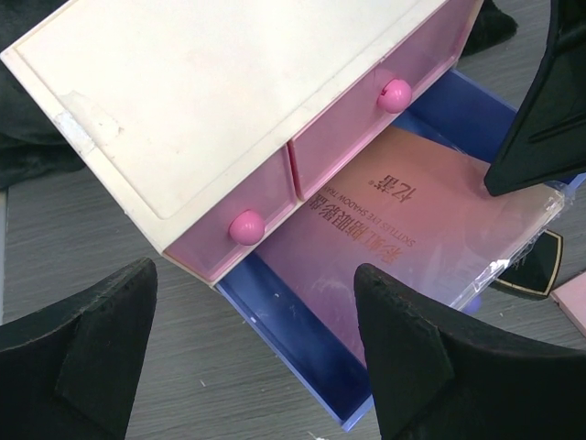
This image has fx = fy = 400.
- Distance, please: fingertips to the blue drawer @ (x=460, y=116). (Unit: cm) A rough figure will do. Leave out the unit.
= 24
